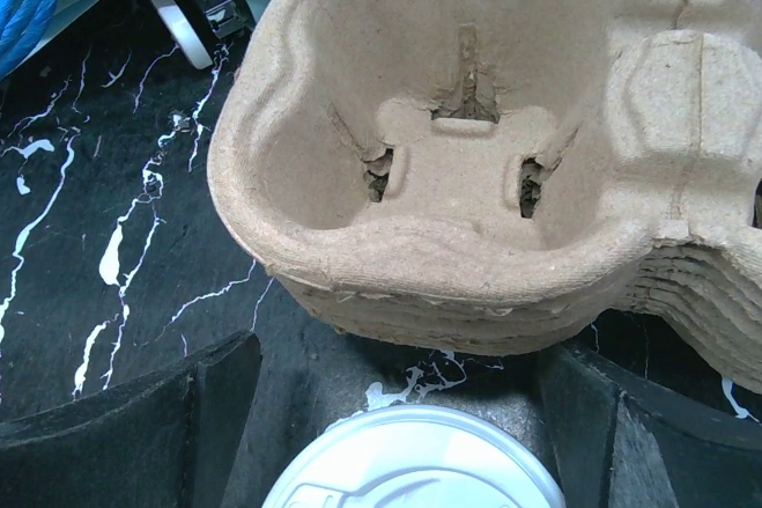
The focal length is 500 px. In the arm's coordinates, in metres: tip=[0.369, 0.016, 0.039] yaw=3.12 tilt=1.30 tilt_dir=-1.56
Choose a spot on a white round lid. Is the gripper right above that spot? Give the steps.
White round lid: pixel (415, 480)
Spot straight below the gripper: (395, 342)
Error right in the picture: about 0.008 m
Error up in the picture: about -0.040 m
Picture right, in the arm's axes = (cos(yaw), sin(yaw)) = (cos(3.12), sin(3.12)) = (-1.000, 0.022)
Picture up, in the arm's axes = (-sin(yaw), cos(yaw)) = (-0.022, -1.000)
Move = error right * picture right + error up * picture up = 0.008 * (-1.000, 0.022) + (-0.040) * (-0.022, -1.000) = (-0.007, 0.040) m
New position = tip + move = (0.369, 0.016) + (-0.007, 0.040) = (0.362, 0.056) m
Distance to move = sqrt((-0.007)^2 + 0.040^2) = 0.041 m
Lined up (within 0.02 m)? 0.041 >= 0.02, so no
